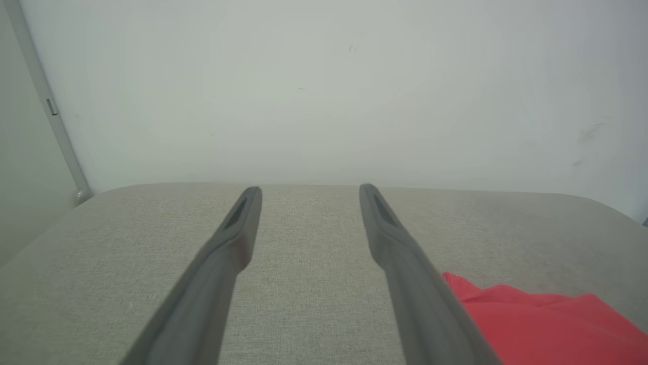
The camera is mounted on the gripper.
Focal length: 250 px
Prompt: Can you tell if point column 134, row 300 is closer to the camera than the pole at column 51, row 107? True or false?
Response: True.

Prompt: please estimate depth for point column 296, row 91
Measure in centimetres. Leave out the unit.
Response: 56.7

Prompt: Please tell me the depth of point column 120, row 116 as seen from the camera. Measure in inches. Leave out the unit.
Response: 22.3

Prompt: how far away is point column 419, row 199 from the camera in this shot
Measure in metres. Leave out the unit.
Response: 0.469

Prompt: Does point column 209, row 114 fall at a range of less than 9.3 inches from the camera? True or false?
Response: False.

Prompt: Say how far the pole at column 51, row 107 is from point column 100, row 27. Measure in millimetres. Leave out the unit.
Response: 220

